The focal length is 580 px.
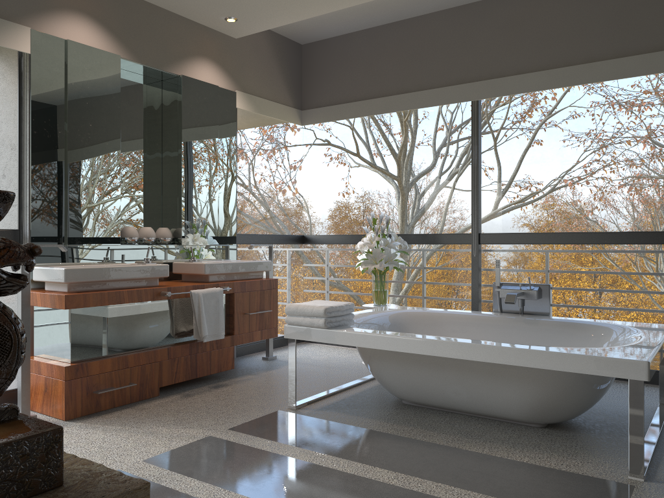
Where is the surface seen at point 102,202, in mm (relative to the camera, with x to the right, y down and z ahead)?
(-1561, -276, 3905)

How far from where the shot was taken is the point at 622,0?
415 centimetres

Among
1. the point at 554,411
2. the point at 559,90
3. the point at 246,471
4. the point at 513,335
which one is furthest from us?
the point at 559,90

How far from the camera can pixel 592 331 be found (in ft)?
11.6

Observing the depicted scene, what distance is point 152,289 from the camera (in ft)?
12.2

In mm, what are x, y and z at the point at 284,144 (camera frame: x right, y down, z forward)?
(-1412, -2972, 17267)

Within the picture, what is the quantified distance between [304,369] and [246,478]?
2.11 metres

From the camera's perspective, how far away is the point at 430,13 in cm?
499

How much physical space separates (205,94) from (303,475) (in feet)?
10.7

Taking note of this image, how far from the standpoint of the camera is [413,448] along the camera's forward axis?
2.79m

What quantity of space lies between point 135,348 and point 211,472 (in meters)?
1.40

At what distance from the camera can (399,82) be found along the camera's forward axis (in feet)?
16.9

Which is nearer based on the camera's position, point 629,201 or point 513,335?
point 513,335

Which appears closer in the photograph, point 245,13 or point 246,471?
point 246,471

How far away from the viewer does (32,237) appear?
3534 millimetres

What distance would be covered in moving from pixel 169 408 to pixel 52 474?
2.95 metres

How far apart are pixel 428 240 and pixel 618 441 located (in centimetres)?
246

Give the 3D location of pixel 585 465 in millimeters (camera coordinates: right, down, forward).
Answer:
(1135, 996, 2571)

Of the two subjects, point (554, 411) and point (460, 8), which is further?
point (460, 8)

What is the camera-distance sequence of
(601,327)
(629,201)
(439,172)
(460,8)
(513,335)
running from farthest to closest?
1. (629,201)
2. (439,172)
3. (460,8)
4. (513,335)
5. (601,327)

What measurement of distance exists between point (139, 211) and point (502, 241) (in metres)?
2.89

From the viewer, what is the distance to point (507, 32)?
461 cm

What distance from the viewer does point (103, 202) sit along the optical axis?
3916mm
